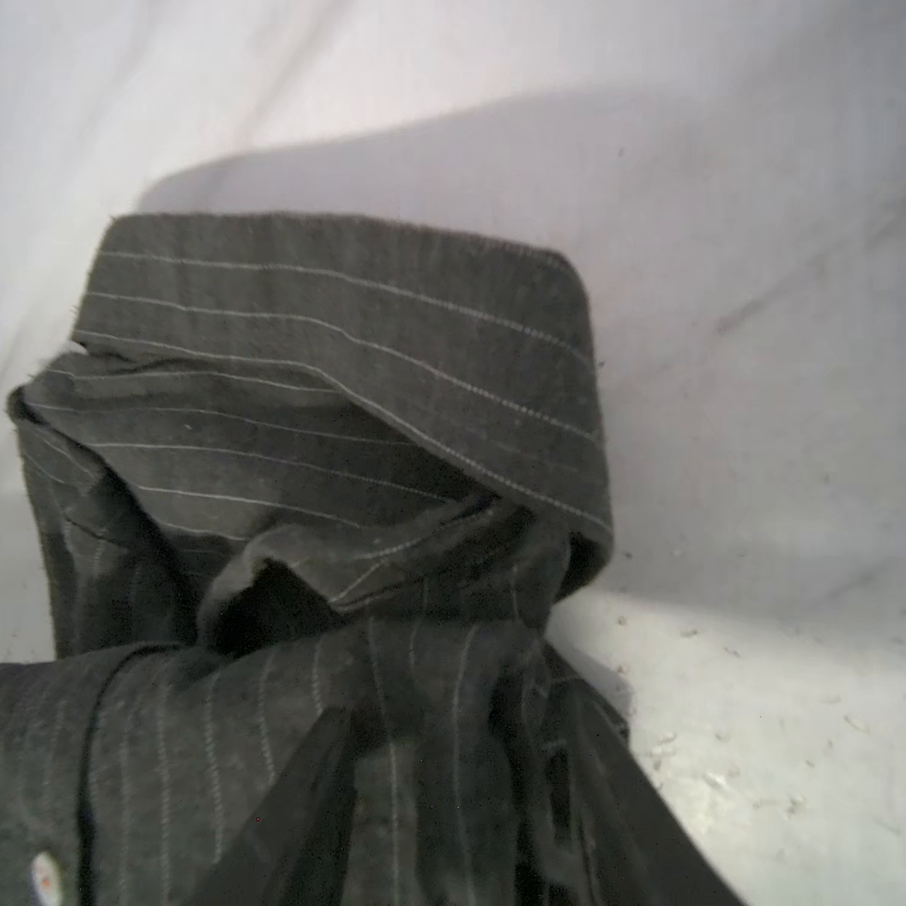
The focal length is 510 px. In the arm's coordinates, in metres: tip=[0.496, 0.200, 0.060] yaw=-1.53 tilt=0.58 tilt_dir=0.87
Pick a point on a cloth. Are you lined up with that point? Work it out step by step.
Cloth: at (313, 429)
Spot straight below the gripper: (449, 730)
Error right in the picture ~ -0.051 m
Error up in the picture ~ 0.049 m
Picture right, in the arm's axes = (cos(yaw), sin(yaw)) = (cos(-1.53), sin(-1.53)) = (0.041, -0.999)
Picture up, in the arm's axes = (-sin(yaw), cos(yaw)) = (0.999, 0.041)
Move = error right * picture right + error up * picture up = -0.051 * (0.041, -0.999) + 0.049 * (0.999, 0.041) = (0.047, 0.053) m
New position = tip + move = (0.496, 0.200) + (0.047, 0.053) = (0.543, 0.253) m
Length of the move = sqrt(0.047**2 + 0.053**2) = 0.071 m
Lined up (within 0.02 m)? 0.071 >= 0.02, so no
